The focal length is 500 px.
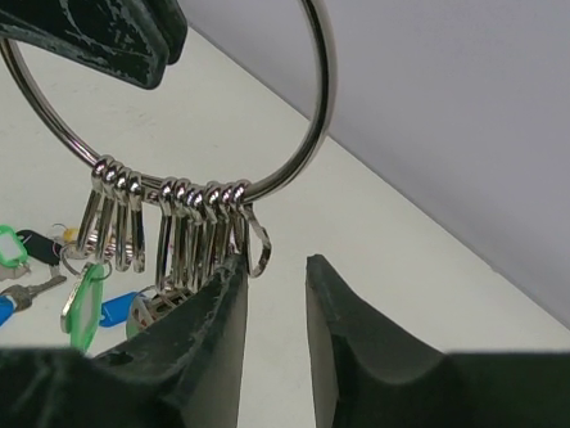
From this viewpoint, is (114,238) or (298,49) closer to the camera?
(114,238)

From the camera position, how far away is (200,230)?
150mm

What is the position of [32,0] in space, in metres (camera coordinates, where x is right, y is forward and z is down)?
(-0.053, 0.103, -0.045)

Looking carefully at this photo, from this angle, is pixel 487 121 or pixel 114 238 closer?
pixel 114 238

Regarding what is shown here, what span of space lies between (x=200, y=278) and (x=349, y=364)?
8.8cm

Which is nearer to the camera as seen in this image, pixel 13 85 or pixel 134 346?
pixel 134 346

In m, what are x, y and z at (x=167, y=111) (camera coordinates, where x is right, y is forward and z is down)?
(-0.153, 0.648, -0.134)

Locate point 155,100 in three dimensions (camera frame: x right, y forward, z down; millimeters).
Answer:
(-171, 656, -149)

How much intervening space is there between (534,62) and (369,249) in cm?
28.1

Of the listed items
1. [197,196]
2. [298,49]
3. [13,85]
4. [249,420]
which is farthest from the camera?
[298,49]

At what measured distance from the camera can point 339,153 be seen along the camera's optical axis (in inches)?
27.98

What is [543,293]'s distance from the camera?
0.634 meters

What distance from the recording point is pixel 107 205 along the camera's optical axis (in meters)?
0.145

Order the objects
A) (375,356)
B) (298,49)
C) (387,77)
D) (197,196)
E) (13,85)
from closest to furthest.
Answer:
(375,356)
(197,196)
(13,85)
(387,77)
(298,49)

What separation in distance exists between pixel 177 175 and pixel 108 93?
16.5 cm

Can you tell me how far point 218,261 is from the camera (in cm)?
15.2

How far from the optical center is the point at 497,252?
0.657 meters

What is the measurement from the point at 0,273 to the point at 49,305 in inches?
2.00

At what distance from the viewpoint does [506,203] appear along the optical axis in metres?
0.633

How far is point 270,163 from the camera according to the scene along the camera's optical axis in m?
0.640

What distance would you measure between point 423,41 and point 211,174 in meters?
0.313

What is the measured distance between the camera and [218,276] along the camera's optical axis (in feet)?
0.402

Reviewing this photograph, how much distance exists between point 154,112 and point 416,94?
1.121 feet
